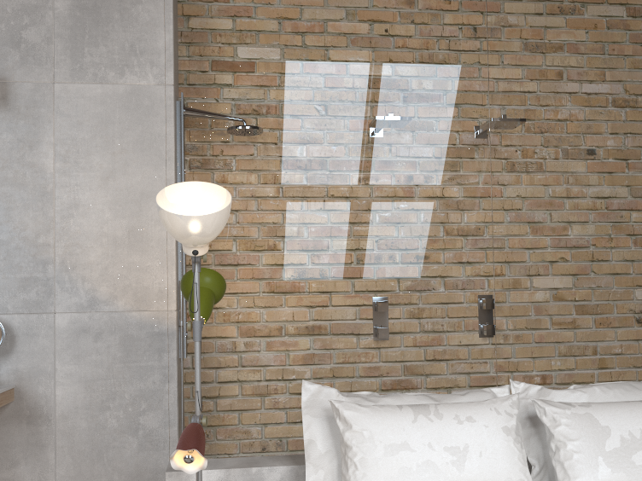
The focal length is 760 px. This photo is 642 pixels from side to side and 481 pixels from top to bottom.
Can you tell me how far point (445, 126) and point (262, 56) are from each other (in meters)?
0.85

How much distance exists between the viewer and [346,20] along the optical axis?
3.32 metres

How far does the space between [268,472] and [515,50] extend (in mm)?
2117

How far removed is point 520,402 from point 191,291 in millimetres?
1397

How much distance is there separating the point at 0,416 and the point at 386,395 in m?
1.91

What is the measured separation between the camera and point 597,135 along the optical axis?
3434 mm

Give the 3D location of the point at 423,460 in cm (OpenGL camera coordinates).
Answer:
(35, -76, -259)

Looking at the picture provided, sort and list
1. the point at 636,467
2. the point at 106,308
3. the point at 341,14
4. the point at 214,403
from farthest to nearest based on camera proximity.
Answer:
1. the point at 106,308
2. the point at 341,14
3. the point at 214,403
4. the point at 636,467

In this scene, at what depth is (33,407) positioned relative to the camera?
3.63m

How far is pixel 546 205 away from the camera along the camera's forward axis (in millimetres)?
3376

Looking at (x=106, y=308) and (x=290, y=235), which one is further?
(x=106, y=308)

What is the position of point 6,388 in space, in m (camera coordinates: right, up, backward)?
(-1.44, -0.68, -3.47)

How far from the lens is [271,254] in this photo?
10.5ft

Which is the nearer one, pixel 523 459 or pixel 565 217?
pixel 523 459

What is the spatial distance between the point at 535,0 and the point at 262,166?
1.46 metres

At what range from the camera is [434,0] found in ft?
11.1

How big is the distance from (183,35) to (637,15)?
2063 mm

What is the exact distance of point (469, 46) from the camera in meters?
3.39

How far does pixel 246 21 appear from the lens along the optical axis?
326cm

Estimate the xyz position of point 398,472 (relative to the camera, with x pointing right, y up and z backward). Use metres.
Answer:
(0.26, -0.80, -2.56)

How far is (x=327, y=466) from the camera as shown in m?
2.74

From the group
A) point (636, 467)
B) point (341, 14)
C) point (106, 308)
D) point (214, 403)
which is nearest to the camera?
point (636, 467)
